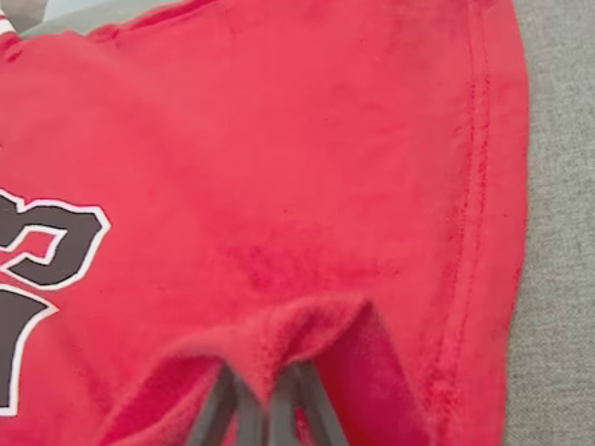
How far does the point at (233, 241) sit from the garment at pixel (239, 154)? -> 0.042 m.
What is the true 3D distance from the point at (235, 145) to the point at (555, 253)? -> 0.122 m.
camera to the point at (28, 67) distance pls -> 0.356 m.
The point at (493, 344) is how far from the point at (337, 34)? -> 0.154 m.
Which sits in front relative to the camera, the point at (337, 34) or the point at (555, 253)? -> The point at (555, 253).
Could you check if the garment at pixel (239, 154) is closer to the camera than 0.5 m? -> Yes.
